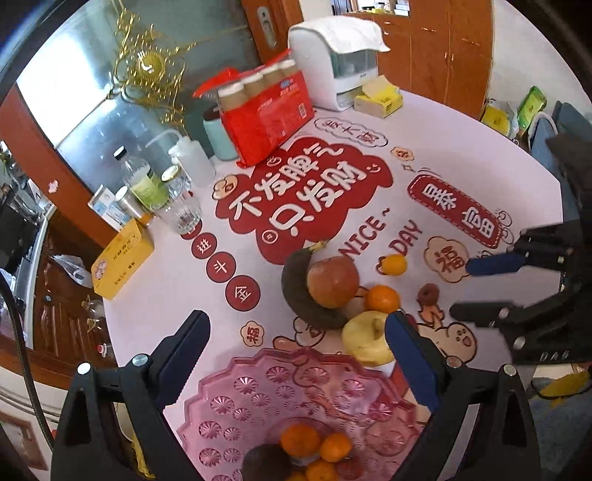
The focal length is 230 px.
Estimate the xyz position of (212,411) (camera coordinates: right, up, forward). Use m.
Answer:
(-0.100, -0.195, 0.213)

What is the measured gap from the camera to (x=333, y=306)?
272mm

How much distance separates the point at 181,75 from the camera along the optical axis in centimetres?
39.1

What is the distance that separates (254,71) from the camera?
39.0cm

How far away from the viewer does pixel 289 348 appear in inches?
11.31

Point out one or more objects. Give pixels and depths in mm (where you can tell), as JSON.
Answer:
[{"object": "glass", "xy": [185, 218]}, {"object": "yellow apple", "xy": [366, 342], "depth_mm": 220}, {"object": "yellow box", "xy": [122, 259], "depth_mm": 385}, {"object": "red multipack", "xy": [265, 111], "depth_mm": 432}, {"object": "tissue pack", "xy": [379, 97], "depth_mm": 499}, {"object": "blackened banana", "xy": [296, 292], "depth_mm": 298}]

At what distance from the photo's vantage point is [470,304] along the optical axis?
12.6 centimetres

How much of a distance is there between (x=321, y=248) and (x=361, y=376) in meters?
0.205

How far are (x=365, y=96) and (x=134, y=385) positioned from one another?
71.8 cm

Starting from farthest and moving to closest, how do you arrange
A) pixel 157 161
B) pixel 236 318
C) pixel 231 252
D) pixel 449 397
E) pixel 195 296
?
pixel 157 161 → pixel 231 252 → pixel 195 296 → pixel 236 318 → pixel 449 397

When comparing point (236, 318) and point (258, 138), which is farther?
point (258, 138)

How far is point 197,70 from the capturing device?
16.14 inches

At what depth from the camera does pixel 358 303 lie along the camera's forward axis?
0.300 meters

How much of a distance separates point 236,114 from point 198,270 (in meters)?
0.317

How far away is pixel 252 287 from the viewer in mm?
345

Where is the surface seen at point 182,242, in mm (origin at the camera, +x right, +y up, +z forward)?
(-231, 18, 428)

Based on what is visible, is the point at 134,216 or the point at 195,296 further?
the point at 134,216

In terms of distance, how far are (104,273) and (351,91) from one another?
788 millimetres
